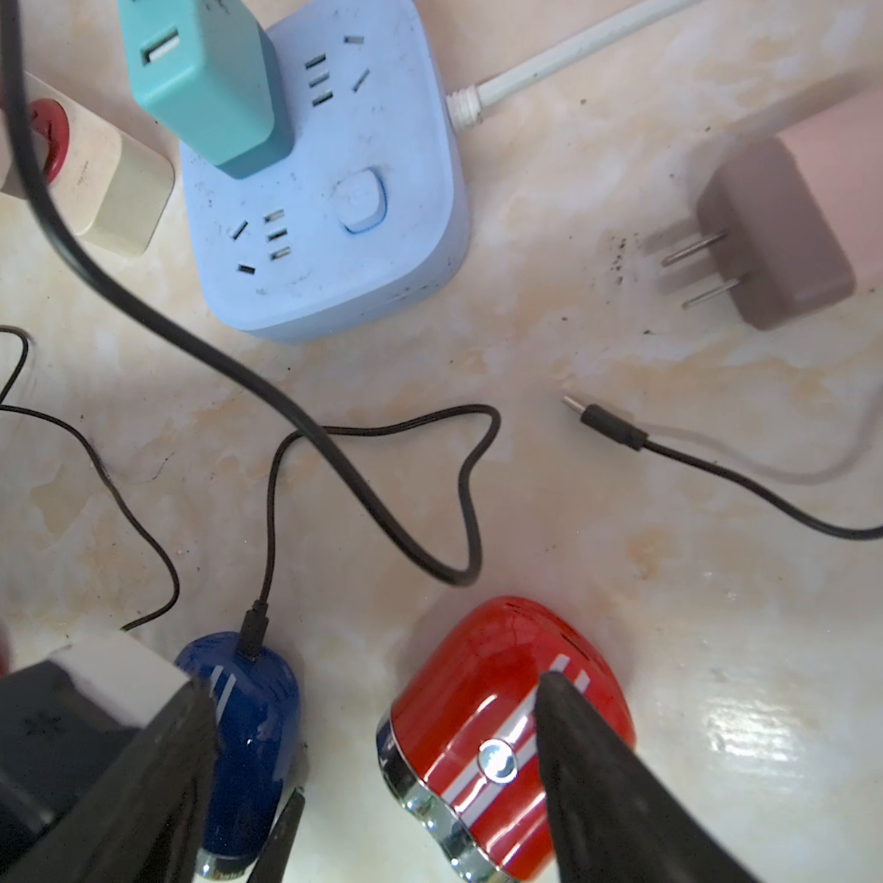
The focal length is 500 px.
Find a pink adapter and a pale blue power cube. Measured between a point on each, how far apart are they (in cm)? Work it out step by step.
Pink adapter: at (862, 183), depth ≈ 11.4 cm
Pale blue power cube: at (335, 190), depth ≈ 15.7 cm
Gap in the image plane ≈ 12.6 cm
Depth gap = 15.7 - 11.4 = 4.3 cm
Straight-line distance = sqrt(gap in the image plane^2 + depth gap^2) = sqrt(12.6^2 + 4.3^2) = 13.3 cm
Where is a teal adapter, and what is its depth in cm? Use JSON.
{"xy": [213, 76], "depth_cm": 13.1}
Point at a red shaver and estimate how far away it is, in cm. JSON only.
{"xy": [479, 725], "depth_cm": 13.9}
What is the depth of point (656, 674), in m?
0.151
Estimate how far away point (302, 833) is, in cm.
19.4
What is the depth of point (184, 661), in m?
0.185
